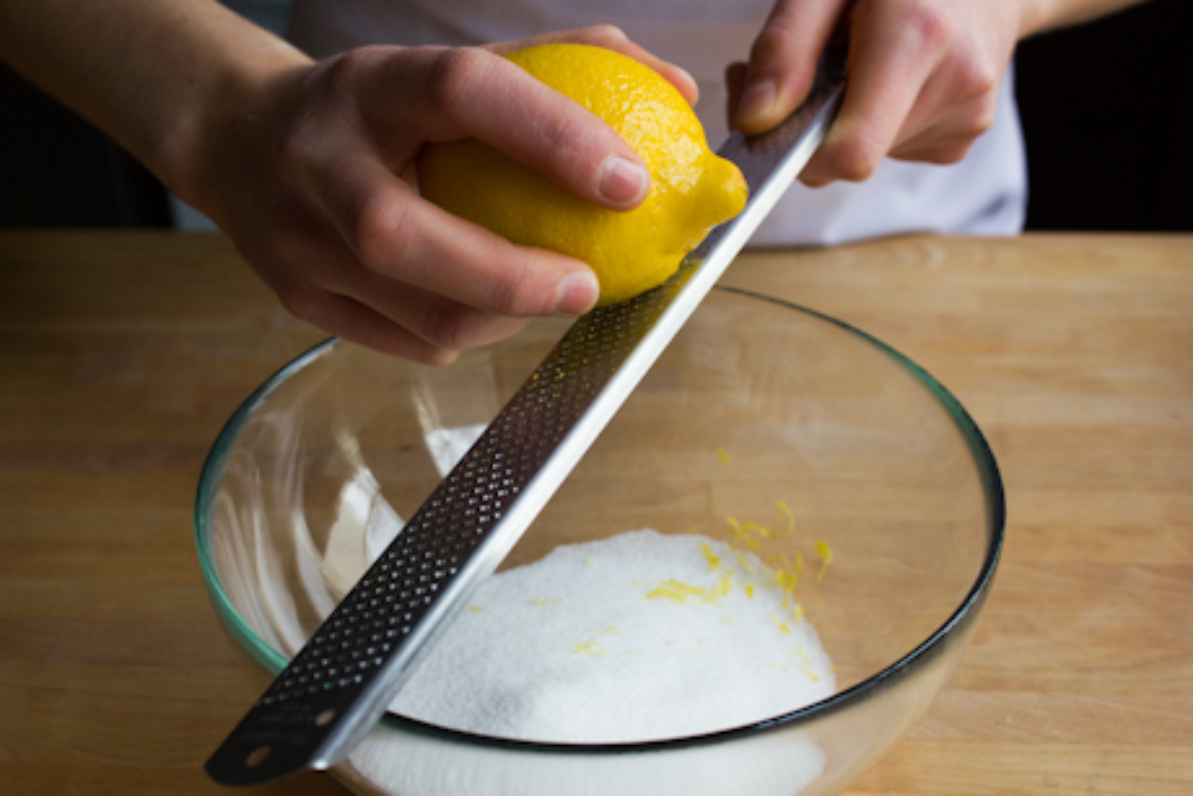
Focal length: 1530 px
(1) If I'm looking through this camera, how far away is the pile of sugar at [621, 646]? No need to be exact. Spell it out.
Solution: Fifty centimetres
(2) Range to point [475, 670]? No need to be exact. Spell it out.
Solution: Forty-eight centimetres
(3) From this vantage point, how far off is point [826, 335]? No need to be exact. Spell it out.
Solution: Fifty-five centimetres
(4) Of the two, the lemon at [577, 219] and point [628, 644], which is closest to the camera?
Solution: The lemon at [577, 219]
(5) What's the range from the camera to the microplane grater at [499, 486]? No need to be exact. Spell it out.
Solution: Forty centimetres
